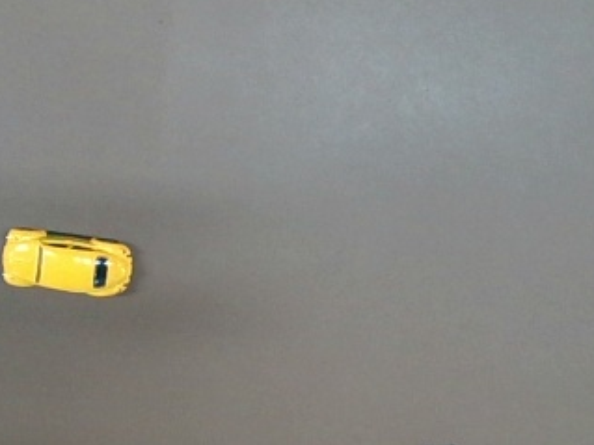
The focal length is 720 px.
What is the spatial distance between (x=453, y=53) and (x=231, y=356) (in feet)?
1.030

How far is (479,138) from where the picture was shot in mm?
603

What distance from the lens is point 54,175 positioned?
0.592 meters

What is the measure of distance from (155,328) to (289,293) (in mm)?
118

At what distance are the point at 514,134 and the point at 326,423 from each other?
0.292 meters

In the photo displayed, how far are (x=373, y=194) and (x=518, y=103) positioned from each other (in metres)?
0.141

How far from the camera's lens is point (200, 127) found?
0.592 m

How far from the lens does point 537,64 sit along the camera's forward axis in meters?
0.597

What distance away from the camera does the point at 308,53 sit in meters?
0.587

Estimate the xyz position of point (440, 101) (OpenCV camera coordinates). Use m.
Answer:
(0.118, -0.100, 0.597)

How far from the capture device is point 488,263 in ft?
2.024

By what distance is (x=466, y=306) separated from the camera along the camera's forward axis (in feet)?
2.037

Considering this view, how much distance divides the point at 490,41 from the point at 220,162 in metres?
0.243

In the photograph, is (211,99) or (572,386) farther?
(572,386)

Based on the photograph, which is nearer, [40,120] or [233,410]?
[40,120]

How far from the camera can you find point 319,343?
24.38 inches

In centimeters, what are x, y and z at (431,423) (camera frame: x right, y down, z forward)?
(11.5, 17.3, 63.3)

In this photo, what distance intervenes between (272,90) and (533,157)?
224mm

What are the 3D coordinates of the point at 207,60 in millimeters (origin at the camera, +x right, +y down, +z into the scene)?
(-74, -133, 585)

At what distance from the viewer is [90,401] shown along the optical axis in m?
0.618

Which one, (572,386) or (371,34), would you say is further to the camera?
(572,386)
